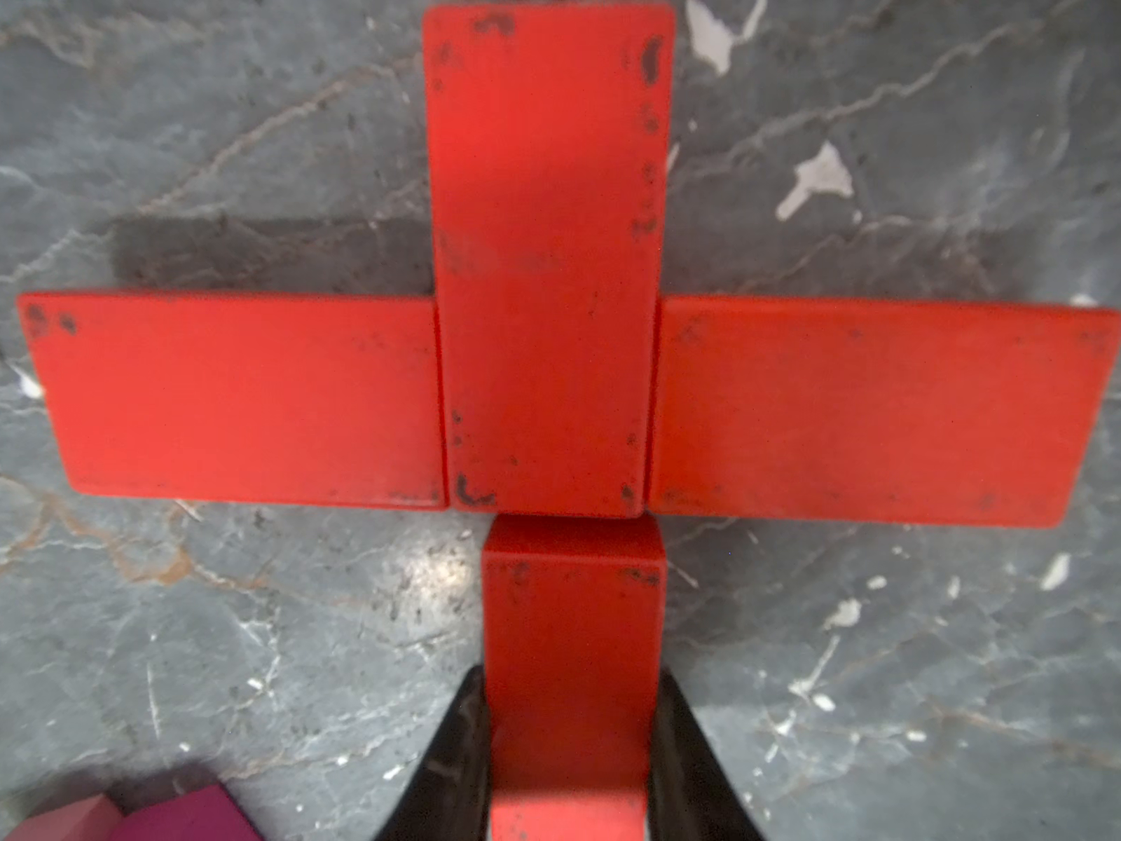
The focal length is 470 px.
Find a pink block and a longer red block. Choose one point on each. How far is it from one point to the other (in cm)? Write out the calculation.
Pink block: at (193, 810), depth ≈ 10.9 cm
Longer red block: at (240, 398), depth ≈ 7.0 cm
Difference across the image ≈ 9.6 cm
Depth difference = 10.9 - 7.0 = 3.9 cm
Total distance = √(difference across the image² + depth difference²) = √(9.6² + 3.9²) = 10.4 cm
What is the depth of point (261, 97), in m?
0.073
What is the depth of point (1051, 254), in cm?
7.4
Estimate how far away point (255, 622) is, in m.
0.100
